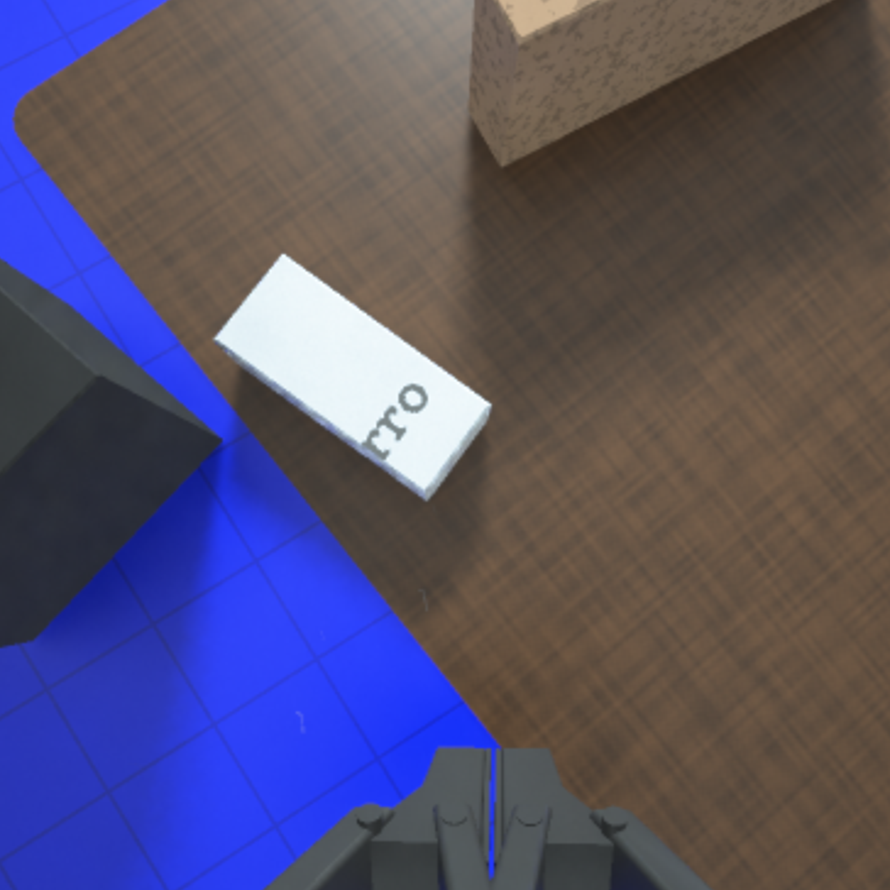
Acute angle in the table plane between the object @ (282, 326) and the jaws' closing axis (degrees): 35
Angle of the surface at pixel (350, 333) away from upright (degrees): 90
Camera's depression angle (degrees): 82
